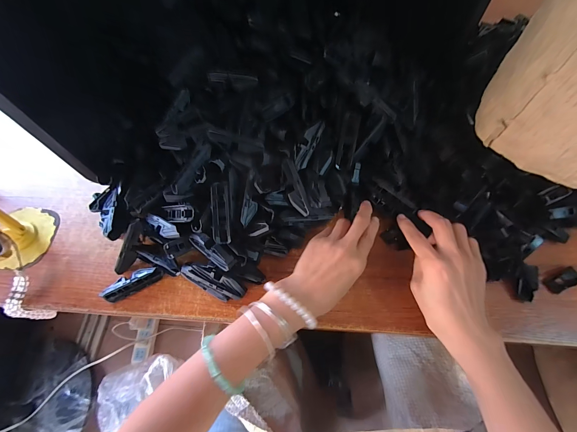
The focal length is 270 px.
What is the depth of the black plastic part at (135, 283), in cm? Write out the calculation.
Edge pixels: (102, 298), (160, 269)
Physical size ≈ 8.4 cm
Size in the image = √((160 − 102)² + (298 − 269)²) = 65 px
Depth = focal length × physical size ÷ size in the image = 270 × 8.4 ÷ 65 = 34.9 cm
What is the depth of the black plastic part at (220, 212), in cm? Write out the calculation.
Edge pixels: (220, 181), (221, 244)
Physical size ≈ 7.5 cm
Size in the image = √((221 − 220)² + (244 − 181)²) = 63 px
Depth = focal length × physical size ÷ size in the image = 270 × 7.5 ÷ 63 = 32.1 cm
